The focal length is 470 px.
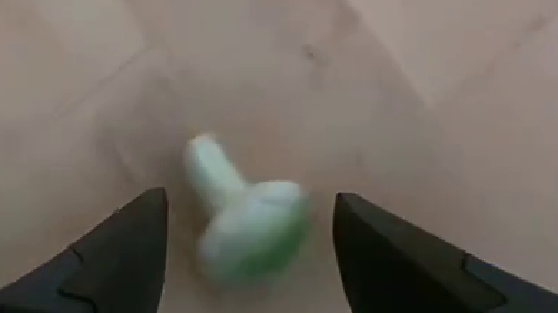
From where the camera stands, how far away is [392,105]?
0.127 meters

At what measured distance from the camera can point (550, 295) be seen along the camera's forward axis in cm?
7.1

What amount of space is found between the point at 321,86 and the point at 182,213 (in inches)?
1.95

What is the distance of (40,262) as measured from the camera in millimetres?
117

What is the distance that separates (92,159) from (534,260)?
0.119m

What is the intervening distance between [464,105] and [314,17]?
0.046 m

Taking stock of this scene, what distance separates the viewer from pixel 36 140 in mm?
116

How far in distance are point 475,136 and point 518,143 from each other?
0.038 ft

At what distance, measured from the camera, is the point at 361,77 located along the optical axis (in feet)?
0.413

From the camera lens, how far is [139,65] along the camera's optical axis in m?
0.119

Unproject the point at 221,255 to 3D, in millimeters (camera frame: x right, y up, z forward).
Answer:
(-13, -21, 100)

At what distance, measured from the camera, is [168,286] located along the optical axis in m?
0.122

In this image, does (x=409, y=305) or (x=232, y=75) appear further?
(x=232, y=75)

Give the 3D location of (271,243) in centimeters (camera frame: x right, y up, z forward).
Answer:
(-0.2, -1.8, 10.1)

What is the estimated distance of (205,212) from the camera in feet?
0.401

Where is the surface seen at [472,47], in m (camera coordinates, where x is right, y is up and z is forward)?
(0.050, 0.029, 0.129)

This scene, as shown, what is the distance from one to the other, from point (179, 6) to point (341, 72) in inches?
1.82

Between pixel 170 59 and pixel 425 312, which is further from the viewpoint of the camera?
pixel 170 59

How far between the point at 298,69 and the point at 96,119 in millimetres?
55

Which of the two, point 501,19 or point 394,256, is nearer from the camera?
point 394,256

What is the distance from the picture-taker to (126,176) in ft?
0.391
